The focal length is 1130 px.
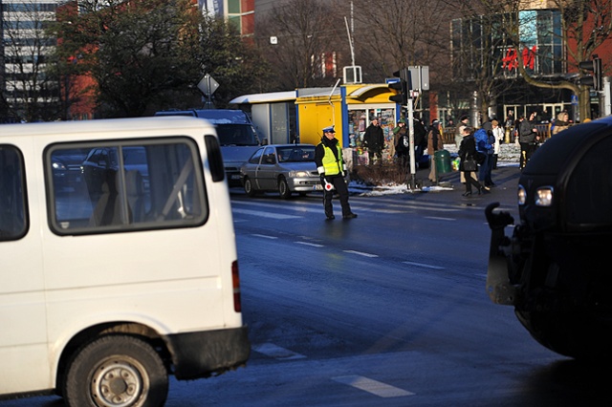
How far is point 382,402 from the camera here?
768 centimetres

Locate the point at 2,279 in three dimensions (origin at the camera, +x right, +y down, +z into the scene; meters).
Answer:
(-1.85, 0.46, 6.89)

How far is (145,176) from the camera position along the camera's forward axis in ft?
23.8

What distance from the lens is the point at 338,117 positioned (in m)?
36.7

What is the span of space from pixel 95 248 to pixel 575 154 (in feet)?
11.3

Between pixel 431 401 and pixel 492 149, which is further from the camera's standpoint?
pixel 492 149

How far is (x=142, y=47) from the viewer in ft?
176

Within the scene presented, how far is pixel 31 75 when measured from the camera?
2128 inches

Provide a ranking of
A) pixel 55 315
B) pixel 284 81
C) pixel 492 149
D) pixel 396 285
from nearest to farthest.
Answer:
pixel 55 315, pixel 396 285, pixel 492 149, pixel 284 81

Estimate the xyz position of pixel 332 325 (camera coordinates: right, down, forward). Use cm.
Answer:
(25, 115, 1070)

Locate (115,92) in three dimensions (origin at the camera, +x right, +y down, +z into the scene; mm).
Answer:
(-9033, -5275, 53562)

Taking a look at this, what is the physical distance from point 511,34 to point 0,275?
30.1 metres

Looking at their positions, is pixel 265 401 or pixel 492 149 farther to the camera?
pixel 492 149

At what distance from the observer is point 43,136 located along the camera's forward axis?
7.07 metres

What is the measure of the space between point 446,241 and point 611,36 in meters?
23.5

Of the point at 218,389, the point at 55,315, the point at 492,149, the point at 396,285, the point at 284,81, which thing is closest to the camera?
the point at 55,315

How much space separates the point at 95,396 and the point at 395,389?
7.32ft

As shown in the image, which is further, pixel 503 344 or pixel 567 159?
pixel 503 344

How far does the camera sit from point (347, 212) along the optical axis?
877 inches

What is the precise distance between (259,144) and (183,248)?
29.7m

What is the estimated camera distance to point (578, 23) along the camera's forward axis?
1385 inches

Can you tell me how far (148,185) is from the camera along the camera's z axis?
7.23 meters

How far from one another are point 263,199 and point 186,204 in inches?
891
